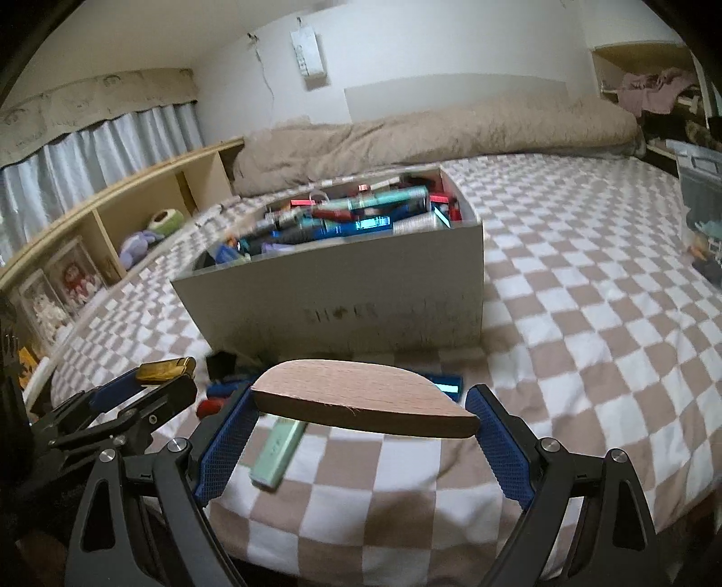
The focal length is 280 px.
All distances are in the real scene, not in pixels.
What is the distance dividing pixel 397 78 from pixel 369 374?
142.3 cm

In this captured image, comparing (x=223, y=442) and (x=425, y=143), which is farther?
(x=425, y=143)

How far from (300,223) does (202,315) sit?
0.474ft

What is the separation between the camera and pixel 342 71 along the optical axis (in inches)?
38.43

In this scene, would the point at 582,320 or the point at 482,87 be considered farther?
the point at 482,87

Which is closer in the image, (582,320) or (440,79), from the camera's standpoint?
(582,320)

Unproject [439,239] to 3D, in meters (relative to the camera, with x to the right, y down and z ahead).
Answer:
(0.052, -0.048, 0.182)

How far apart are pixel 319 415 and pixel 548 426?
0.15 meters

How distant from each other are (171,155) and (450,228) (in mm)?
1511

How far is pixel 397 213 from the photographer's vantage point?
0.752 ft

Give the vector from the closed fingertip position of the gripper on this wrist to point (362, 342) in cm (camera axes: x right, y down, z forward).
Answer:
(-0.2, -0.7, 12.2)

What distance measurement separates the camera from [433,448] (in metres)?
0.16

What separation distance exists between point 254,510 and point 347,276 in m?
0.18

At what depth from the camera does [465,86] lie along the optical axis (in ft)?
3.07

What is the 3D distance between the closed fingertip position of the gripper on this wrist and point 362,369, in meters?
0.02

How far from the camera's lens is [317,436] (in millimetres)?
186

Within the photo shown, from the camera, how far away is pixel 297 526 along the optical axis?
12.9cm

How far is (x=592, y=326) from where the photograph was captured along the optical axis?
0.631 feet

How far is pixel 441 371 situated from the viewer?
0.22 metres

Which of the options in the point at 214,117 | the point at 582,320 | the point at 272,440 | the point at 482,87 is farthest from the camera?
the point at 214,117

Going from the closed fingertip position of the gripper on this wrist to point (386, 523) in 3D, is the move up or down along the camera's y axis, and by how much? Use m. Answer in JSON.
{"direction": "down", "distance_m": 0.085}

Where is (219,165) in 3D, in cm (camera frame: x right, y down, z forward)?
(-66.3, -66.0, 102.7)

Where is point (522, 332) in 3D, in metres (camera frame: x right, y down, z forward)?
(0.140, 0.020, 0.218)

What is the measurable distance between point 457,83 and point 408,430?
1.46 meters

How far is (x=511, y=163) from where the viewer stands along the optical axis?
737mm

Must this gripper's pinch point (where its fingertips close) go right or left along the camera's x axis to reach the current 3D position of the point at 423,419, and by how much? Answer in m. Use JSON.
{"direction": "right", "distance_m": 0.020}

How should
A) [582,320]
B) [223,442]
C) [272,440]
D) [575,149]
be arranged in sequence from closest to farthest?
[223,442]
[272,440]
[582,320]
[575,149]
